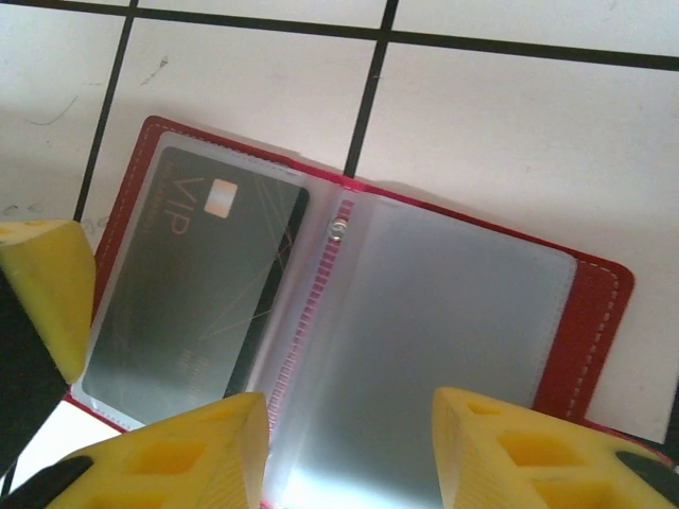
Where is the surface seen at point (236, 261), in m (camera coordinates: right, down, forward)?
(-0.031, 0.001, 0.127)

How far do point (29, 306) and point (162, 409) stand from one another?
0.064 metres

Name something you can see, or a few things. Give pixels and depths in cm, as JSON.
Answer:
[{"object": "red card holder", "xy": [604, 308], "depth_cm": 10.9}]

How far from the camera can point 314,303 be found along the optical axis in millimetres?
124

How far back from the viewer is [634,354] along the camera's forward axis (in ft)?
0.353

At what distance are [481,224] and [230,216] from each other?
0.075m

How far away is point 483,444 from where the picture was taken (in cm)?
6.6

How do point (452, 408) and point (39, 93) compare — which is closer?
point (452, 408)

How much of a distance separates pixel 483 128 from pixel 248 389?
0.343 ft

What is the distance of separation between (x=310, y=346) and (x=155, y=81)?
112mm

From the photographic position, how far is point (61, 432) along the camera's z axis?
0.151m

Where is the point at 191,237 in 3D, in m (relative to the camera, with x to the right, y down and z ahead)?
(-0.046, -0.007, 0.131)

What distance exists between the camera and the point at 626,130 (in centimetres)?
11.2

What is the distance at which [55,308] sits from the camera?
85 mm

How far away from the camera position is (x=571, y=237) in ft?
0.373

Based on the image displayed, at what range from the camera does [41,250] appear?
84 millimetres

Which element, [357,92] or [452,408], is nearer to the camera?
[452,408]
